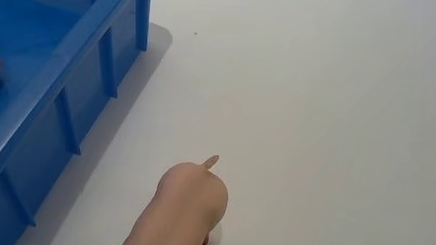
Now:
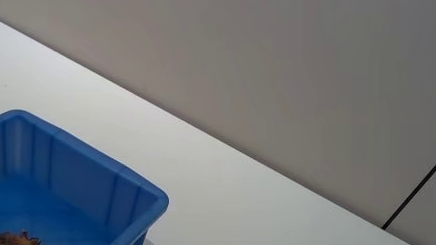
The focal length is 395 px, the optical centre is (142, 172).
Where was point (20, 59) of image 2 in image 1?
out of view
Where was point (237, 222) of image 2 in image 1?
out of view
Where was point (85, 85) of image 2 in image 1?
out of view
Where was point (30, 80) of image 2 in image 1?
out of view
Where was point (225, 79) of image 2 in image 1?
out of view
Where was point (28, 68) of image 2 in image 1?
out of view
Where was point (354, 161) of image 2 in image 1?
out of view
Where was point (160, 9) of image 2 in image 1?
out of view
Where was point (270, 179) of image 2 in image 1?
out of view
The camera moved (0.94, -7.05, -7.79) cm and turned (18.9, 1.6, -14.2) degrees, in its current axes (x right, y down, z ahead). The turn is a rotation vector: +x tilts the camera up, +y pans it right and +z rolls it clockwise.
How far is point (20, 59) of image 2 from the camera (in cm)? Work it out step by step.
In image 1: out of view, so can't triangulate
Estimated depth ≈ 61.5 cm
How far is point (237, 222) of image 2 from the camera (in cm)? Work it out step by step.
In image 1: out of view, so can't triangulate
Estimated depth ≈ 42.8 cm
